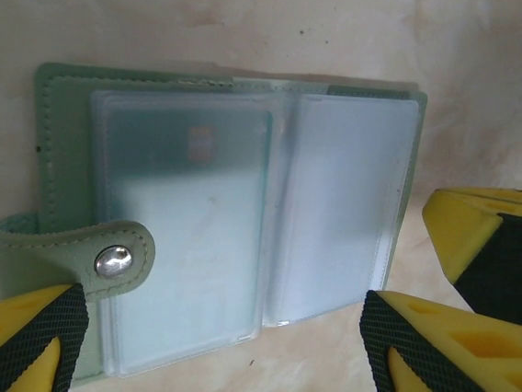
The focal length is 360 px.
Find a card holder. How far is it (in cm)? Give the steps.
Location: (269, 182)
Opposite edges: (211, 349), (231, 77)
Apparent size = √((231 - 211)² + (349 - 77)²) = 273 px
True size ≈ 10.3 cm
Depth = focal length × true size / apparent size = 360 × 10.3 / 273 = 13.6 cm
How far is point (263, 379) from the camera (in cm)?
17.0
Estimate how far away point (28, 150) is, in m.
0.099
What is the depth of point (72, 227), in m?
0.107
